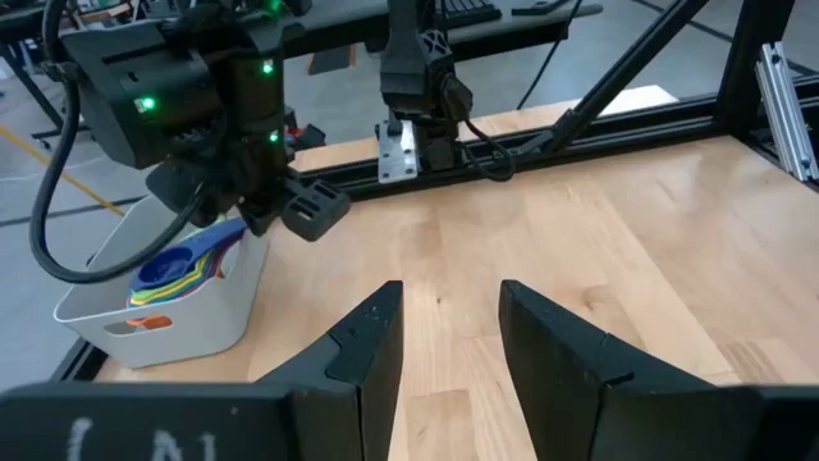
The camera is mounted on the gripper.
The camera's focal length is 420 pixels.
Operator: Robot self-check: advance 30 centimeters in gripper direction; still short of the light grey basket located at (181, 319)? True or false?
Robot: False.
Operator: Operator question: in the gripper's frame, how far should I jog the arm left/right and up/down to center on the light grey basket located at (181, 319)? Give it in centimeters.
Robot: Left: 20.5 centimeters, then down: 12.9 centimeters.
